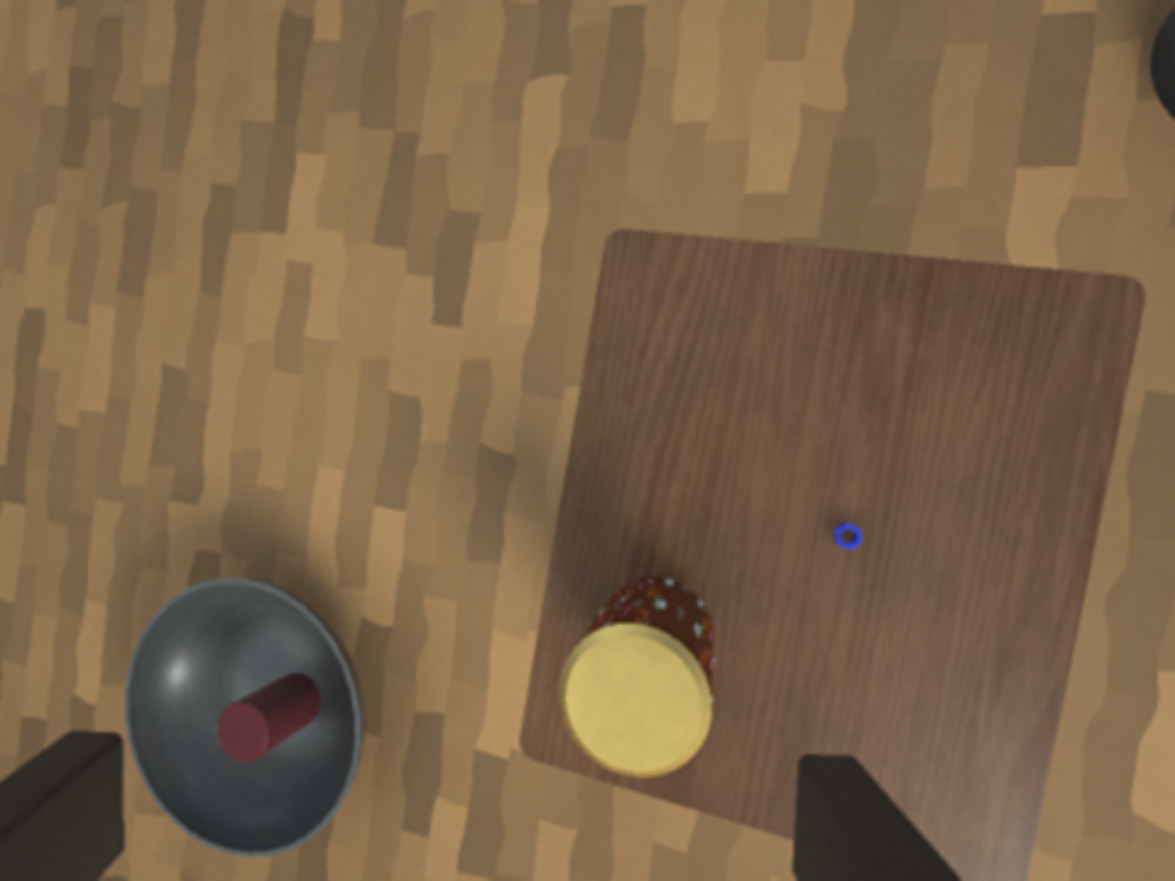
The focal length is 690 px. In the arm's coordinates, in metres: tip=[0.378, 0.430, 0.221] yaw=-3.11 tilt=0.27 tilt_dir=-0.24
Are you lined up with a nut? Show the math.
Nut: pixel (850, 544)
Where the gripper would land: (650, 540)
Error right in the picture ≈ 0.109 m
Error up in the picture ≈ 0.007 m
Picture right, in the arm's axes = (cos(yaw), sin(yaw)) = (cos(-3.11), sin(-3.11)) = (-1.000, -0.032)
Picture up, in the arm's axes = (-sin(yaw), cos(yaw)) = (0.032, -1.000)
Move = error right × picture right + error up × picture up = 0.109 × (-1.000, -0.032) + 0.007 × (0.032, -1.000) = (-0.109, -0.010) m
Target = tip + move = (0.378, 0.430) + (-0.109, -0.010) = (0.269, 0.420) m
Length of the move = √((-0.109)² + (-0.010)²) = 0.109 m
Lined up (within 0.02 m)? 0.109 ≥ 0.02, so no
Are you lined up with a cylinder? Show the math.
Cylinder: pixel (268, 715)
Where the gripper would land: (650, 540)
Error right in the picture ≈ -0.221 m
Error up in the picture ≈ -0.113 m
Picture right, in the arm's axes = (cos(yaw), sin(yaw)) = (cos(-3.11), sin(-3.11)) = (-1.000, -0.032)
Picture up, in the arm's axes = (-sin(yaw), cos(yaw)) = (0.032, -1.000)
Move = error right × picture right + error up × picture up = -0.221 × (-1.000, -0.032) + (-0.113) × (0.032, -1.000) = (0.217, 0.120) m
Target = tip + move = (0.378, 0.430) + (0.217, 0.120) = (0.595, 0.550) m
Length of the move = √(0.217² + 0.120²) = 0.248 m
Lined up (within 0.02 m)? 0.248 ≥ 0.02, so no
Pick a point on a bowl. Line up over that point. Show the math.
Bowl: pixel (211, 671)
Where the gripper would land: (650, 540)
Error right in the picture ≈ -0.304 m
Error up in the picture ≈ -0.111 m
Picture right, in the arm's axes = (cos(yaw), sin(yaw)) = (cos(-3.11), sin(-3.11)) = (-1.000, -0.032)
Picture up, in the arm's axes = (-sin(yaw), cos(yaw)) = (0.032, -1.000)
Move = error right × picture right + error up × picture up = -0.304 × (-1.000, -0.032) + (-0.111) × (0.032, -1.000) = (0.300, 0.121) m
Target = tip + move = (0.378, 0.430) + (0.300, 0.121) = (0.678, 0.551) m
Length of the move = √(0.300² + 0.121²) = 0.323 m
Lined up already (within 0.02 m)? 0.323 ≥ 0.02, so no
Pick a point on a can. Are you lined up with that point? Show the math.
Can: pixel (642, 679)
Where the gripper would land: (650, 540)
Error right in the picture ≈ 0.010 m
Error up in the picture ≈ -0.042 m
Picture right, in the arm's axes = (cos(yaw), sin(yaw)) = (cos(-3.11), sin(-3.11)) = (-1.000, -0.032)
Picture up, in the arm's axes = (-sin(yaw), cos(yaw)) = (0.032, -1.000)
Move = error right × picture right + error up × picture up = 0.010 × (-1.000, -0.032) + (-0.042) × (0.032, -1.000) = (-0.011, 0.042) m
Target = tip + move = (0.378, 0.430) + (-0.011, 0.042) = (0.367, 0.472) m
Length of the move = √((-0.011)² + 0.042²) = 0.043 m
Lined up (within 0.02 m)? 0.043 ≥ 0.02, so no
